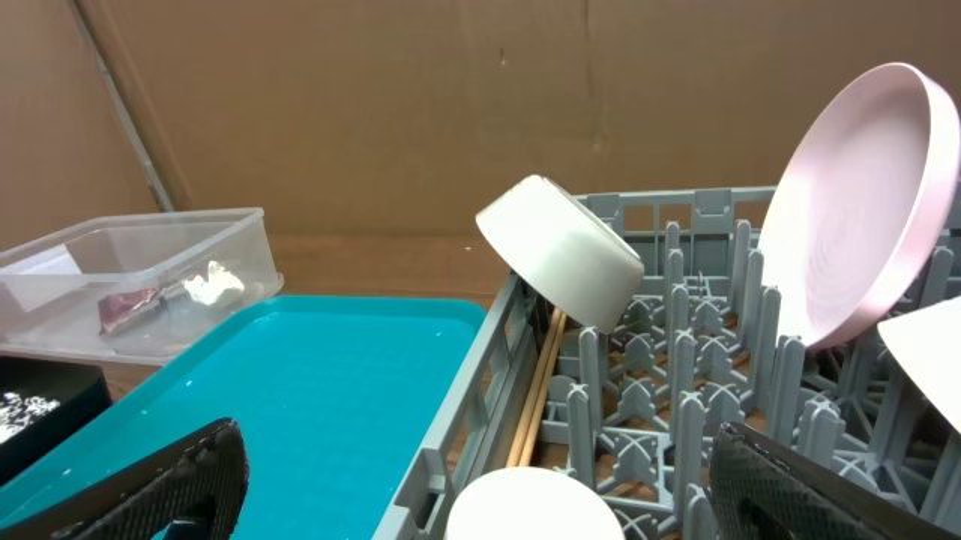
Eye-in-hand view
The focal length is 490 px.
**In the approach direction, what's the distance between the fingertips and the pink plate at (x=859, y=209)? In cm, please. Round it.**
roughly 22 centimeters

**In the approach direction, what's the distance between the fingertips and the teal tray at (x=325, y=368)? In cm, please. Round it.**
roughly 30 centimeters

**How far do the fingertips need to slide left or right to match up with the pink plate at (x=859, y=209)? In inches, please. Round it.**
right by 10 inches

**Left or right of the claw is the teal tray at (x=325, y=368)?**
left

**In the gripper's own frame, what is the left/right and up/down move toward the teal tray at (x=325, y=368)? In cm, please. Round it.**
left by 14 centimeters and down by 20 centimeters

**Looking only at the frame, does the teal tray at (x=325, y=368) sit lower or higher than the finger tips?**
higher

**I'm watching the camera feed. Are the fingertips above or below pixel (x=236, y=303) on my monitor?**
below

